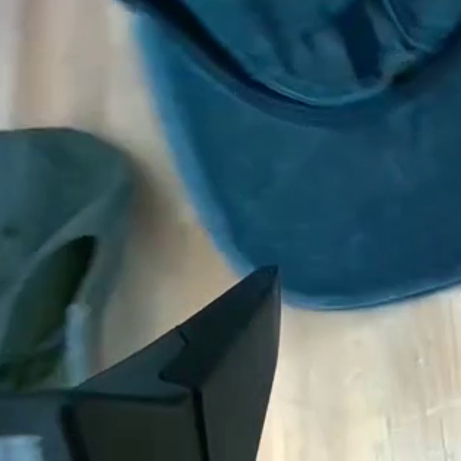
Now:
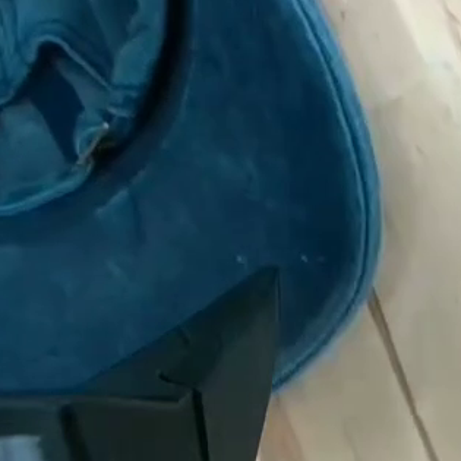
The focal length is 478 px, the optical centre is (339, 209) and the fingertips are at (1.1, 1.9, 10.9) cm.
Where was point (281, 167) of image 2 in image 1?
out of view
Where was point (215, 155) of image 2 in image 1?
out of view
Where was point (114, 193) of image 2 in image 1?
[401, 105]
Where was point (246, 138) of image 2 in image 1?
out of view
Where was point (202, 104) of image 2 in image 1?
out of view
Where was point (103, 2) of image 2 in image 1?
out of view
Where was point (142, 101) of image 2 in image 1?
[444, 42]
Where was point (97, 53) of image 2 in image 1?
out of view
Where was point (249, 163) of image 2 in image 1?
out of view
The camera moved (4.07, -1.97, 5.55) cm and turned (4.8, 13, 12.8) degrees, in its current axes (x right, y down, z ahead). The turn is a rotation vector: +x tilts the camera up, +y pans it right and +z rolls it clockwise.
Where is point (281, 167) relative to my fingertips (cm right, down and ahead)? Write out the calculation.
Match in image 1: out of view, so can't triangulate
Depth by eye: about 13.7 cm
Right of the camera = (x - centre x) * depth / focal length = (281 - 339) * 13.7 / 478 = -1.7 cm
Down from the camera = (y - centre y) * depth / focal length = (167 - 209) * 13.7 / 478 = -1.2 cm
Offset = (right, down, depth) - fingertips = (-1.7, -1.2, 13.7) - (1.1, 1.9, 10.9) = (-2.8, -3.1, 2.8) cm
If I closed now, would that point be between the fingertips? no
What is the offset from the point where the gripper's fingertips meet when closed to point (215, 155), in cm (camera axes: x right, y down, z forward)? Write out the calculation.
Match in image 1: out of view, so can't triangulate
Depth by eye: about 14.3 cm
Right of the camera = (x - centre x) * depth / focal length = (215 - 339) * 14.3 / 478 = -3.7 cm
Down from the camera = (y - centre y) * depth / focal length = (155 - 209) * 14.3 / 478 = -1.6 cm
Offset = (right, down, depth) - fingertips = (-3.7, -1.6, 14.3) - (1.1, 1.9, 10.9) = (-4.8, -3.5, 3.4) cm
If I closed now, would that point be between the fingertips? no
